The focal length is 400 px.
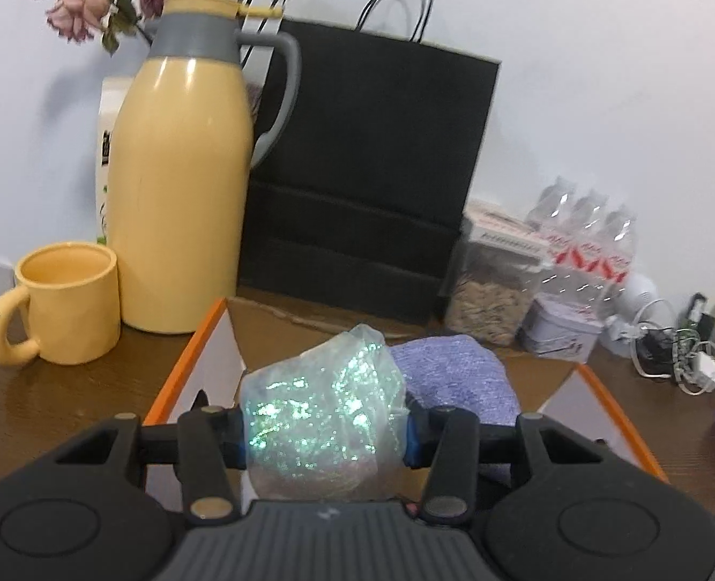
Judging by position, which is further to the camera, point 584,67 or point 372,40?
point 584,67

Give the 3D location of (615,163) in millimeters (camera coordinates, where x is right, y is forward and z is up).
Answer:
(413, 516, 199)

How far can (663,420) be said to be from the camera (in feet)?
1.33

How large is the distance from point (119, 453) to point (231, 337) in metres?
0.24

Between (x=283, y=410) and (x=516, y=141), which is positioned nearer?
(x=283, y=410)

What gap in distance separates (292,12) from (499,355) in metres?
0.50

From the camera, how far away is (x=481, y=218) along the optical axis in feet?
1.42

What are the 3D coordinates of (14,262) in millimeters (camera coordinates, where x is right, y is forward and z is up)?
(-732, 624, 63)

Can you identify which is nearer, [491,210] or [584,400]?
[584,400]

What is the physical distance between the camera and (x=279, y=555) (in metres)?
0.05

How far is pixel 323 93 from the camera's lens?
411mm

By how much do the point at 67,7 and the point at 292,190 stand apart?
34.2 cm

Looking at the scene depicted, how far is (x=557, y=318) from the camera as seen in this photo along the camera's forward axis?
472 millimetres

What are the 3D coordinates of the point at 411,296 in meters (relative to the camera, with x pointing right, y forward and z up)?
(0.066, 0.483, -0.007)

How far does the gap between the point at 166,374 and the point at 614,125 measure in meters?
0.68

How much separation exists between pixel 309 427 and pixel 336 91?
0.40 m

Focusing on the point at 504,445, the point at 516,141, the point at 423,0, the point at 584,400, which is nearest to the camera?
the point at 504,445

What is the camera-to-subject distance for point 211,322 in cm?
26.7

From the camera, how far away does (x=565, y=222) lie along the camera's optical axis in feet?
1.72

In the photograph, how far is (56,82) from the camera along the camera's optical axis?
483 millimetres

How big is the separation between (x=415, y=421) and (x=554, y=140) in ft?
1.80

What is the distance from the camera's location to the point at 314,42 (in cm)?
39.0

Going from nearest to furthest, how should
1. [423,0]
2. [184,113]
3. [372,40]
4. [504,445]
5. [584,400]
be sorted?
[504,445] → [184,113] → [584,400] → [372,40] → [423,0]
